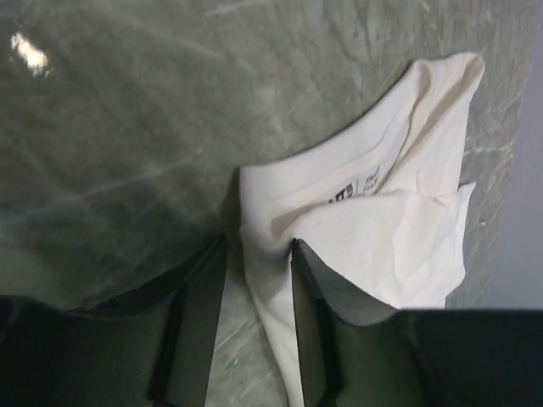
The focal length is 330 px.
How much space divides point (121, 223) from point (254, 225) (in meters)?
0.058

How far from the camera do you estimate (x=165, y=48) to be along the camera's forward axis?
108 mm

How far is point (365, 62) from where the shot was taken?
17.9 centimetres

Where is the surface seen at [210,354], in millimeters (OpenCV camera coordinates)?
(-21, 53, 118)

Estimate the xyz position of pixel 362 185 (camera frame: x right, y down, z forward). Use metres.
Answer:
(0.057, -0.013, 0.205)

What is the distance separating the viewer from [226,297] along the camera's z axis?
0.167 metres

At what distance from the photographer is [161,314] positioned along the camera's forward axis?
6.7cm

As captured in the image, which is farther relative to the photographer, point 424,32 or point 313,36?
point 424,32

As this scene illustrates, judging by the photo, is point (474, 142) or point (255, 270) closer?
point (255, 270)

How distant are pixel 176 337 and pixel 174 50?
9.0cm

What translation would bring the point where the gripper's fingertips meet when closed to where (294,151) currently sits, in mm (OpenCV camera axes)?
(18, -45, 16)

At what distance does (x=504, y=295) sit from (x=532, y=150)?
1.326ft

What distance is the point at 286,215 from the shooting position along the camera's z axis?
170mm

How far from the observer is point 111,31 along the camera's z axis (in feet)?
0.318

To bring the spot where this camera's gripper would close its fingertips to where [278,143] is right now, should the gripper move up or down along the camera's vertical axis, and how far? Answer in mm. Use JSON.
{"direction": "up", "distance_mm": 47}

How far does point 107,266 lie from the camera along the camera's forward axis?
120 mm

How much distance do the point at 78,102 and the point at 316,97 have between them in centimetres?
10.5

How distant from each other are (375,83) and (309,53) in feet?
0.195

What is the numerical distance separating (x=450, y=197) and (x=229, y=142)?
0.825 feet

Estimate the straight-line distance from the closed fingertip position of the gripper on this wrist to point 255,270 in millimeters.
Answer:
23

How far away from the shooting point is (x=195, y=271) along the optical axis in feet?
0.328

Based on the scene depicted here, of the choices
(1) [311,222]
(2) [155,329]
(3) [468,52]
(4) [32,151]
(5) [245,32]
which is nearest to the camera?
(2) [155,329]

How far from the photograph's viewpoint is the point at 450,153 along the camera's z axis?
0.902ft

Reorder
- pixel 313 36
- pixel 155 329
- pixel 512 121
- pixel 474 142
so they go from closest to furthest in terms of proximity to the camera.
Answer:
pixel 155 329, pixel 313 36, pixel 474 142, pixel 512 121

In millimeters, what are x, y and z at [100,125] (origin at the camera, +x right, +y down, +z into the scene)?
(-53, -25, 103)

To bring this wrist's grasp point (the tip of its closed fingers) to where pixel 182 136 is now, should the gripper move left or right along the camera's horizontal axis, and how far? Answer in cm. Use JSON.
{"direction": "left", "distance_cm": 2.6}

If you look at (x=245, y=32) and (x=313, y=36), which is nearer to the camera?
(x=245, y=32)
